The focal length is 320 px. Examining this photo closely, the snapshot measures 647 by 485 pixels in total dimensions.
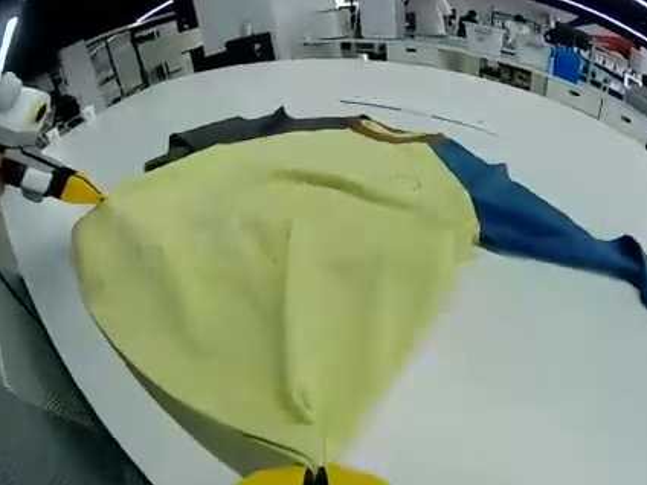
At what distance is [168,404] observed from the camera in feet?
0.497

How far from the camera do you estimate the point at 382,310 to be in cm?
18.5

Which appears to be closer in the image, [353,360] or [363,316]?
[353,360]

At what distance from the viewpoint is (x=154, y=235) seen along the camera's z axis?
0.875 feet

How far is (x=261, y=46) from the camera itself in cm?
238.1

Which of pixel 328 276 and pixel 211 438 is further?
pixel 328 276

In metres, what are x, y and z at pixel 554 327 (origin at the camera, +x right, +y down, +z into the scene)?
(0.150, 0.045, 0.163)

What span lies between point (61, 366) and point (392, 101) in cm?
61.0

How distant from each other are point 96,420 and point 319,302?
0.557ft

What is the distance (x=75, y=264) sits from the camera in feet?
0.910

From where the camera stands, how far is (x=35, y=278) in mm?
281

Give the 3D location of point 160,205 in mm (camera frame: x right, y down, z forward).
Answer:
(-168, -46, 307)

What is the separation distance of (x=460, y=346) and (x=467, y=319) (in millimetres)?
20

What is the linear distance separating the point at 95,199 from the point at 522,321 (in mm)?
414

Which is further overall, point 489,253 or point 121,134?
point 121,134

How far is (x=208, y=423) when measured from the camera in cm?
13.8

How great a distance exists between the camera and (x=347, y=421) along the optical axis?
0.137 metres

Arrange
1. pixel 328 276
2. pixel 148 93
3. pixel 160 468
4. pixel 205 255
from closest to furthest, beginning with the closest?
pixel 160 468 → pixel 328 276 → pixel 205 255 → pixel 148 93

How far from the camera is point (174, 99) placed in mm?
879

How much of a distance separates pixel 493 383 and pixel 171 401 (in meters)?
0.182

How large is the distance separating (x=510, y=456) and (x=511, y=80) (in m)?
5.114

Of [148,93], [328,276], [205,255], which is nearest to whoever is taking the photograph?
[328,276]

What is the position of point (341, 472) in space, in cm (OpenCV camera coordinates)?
(0.7, 7.4, 8.6)
